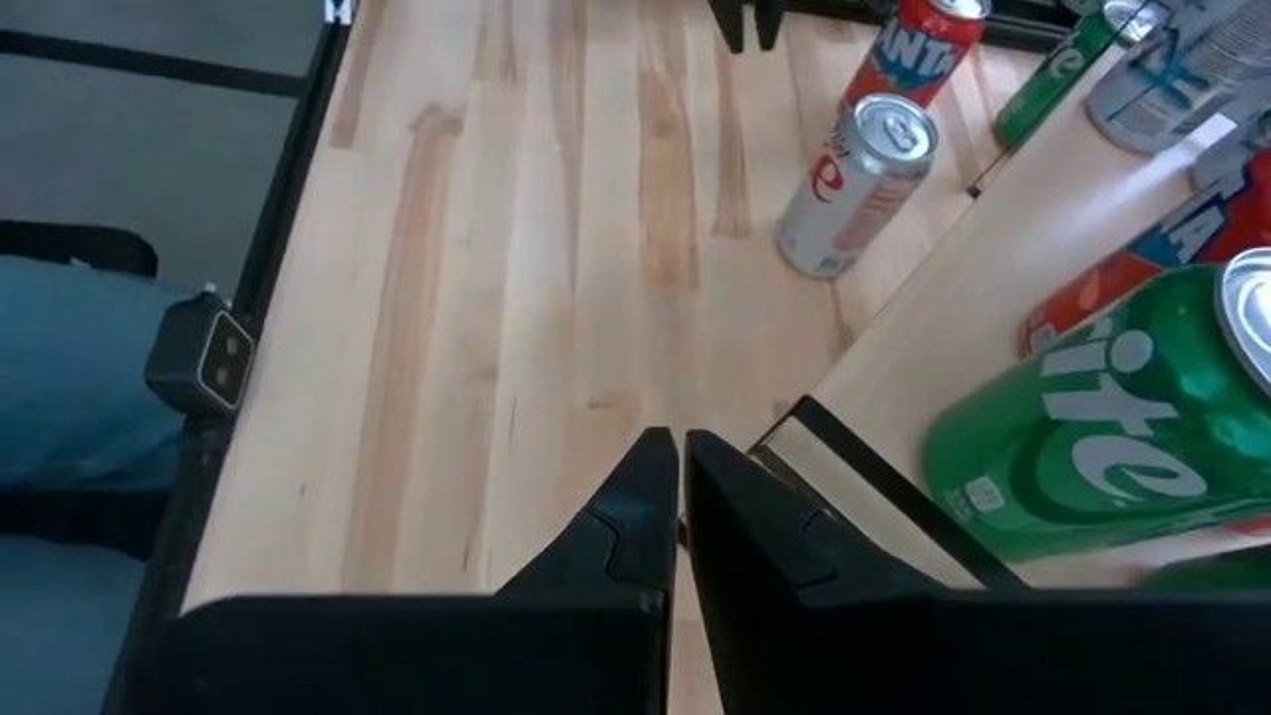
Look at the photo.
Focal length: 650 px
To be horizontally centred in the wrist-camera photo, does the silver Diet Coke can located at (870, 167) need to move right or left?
left
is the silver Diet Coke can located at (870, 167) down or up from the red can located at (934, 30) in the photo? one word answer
down
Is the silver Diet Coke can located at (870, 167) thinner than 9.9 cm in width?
yep
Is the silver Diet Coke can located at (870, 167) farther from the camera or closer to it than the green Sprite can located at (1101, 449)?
farther
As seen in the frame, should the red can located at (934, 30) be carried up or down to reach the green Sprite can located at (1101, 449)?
down
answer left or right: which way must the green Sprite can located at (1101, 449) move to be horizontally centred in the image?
left
